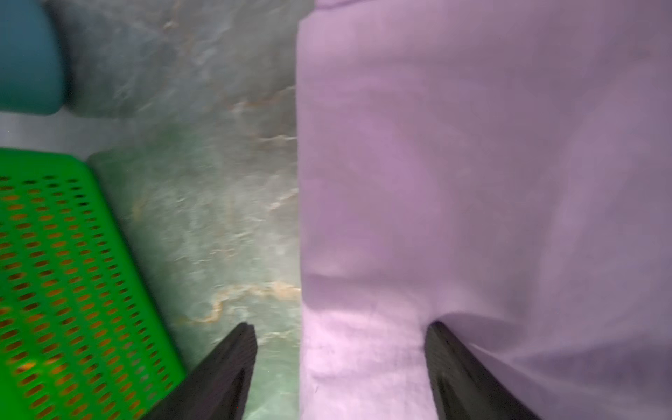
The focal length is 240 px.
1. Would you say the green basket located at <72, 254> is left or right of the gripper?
Left
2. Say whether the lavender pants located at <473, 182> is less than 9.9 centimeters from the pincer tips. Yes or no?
Yes
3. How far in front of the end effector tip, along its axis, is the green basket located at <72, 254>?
8.5 centimeters
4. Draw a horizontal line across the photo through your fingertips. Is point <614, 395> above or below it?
Below
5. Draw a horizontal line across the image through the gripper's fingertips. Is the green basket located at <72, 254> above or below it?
Above
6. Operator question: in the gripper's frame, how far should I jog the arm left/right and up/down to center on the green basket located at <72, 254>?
Left 20.6 centimeters, down 2.5 centimeters
